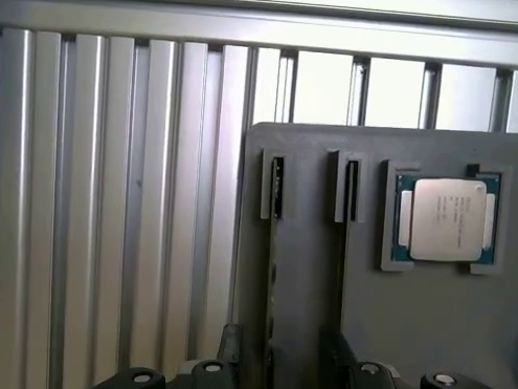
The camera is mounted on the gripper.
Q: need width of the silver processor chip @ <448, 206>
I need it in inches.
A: about 1.5 in
